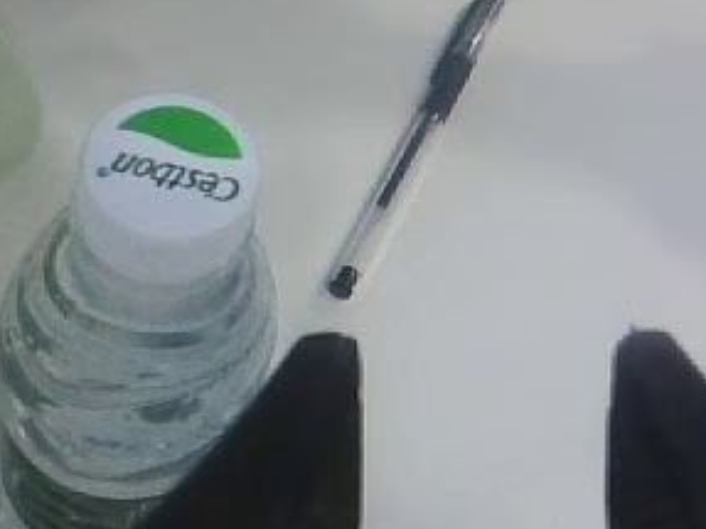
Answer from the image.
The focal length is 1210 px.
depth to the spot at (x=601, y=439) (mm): 415
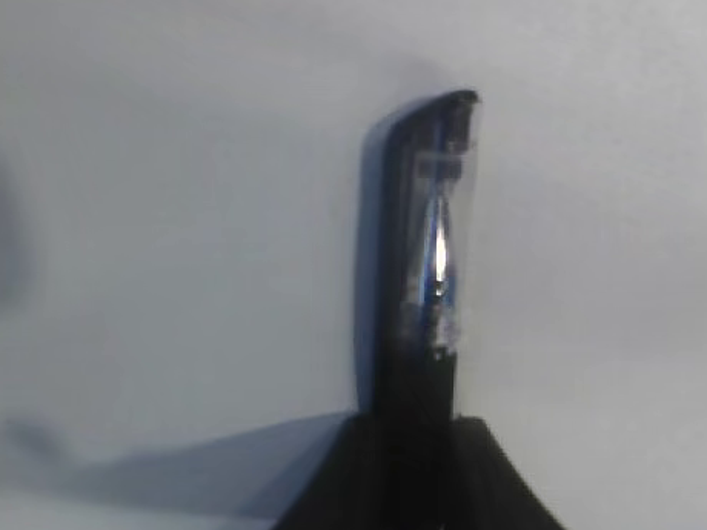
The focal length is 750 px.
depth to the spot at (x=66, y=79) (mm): 102
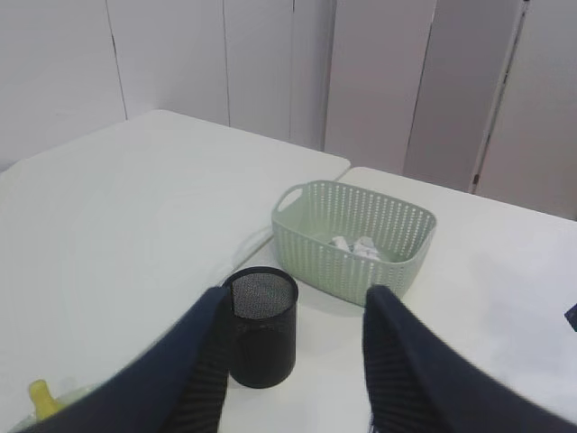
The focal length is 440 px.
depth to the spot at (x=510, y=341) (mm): 550
